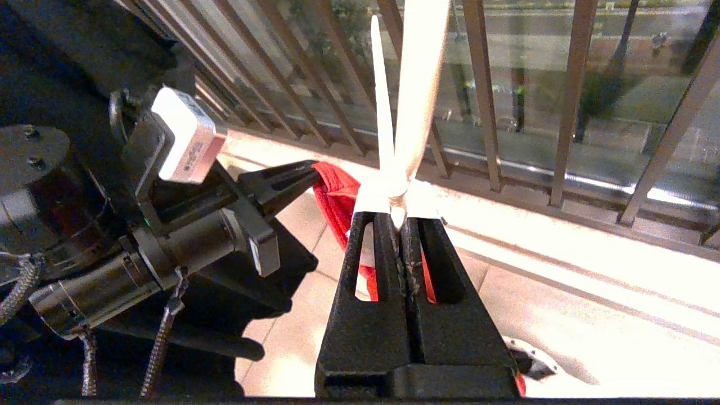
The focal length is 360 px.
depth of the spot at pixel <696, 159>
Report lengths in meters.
~0.513 m.

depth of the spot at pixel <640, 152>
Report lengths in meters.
~0.558 m.

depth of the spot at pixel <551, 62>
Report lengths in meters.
~0.500 m.

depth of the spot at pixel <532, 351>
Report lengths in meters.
~0.639 m.

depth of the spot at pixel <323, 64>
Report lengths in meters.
~0.798 m.

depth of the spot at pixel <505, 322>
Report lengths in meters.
~0.936 m.

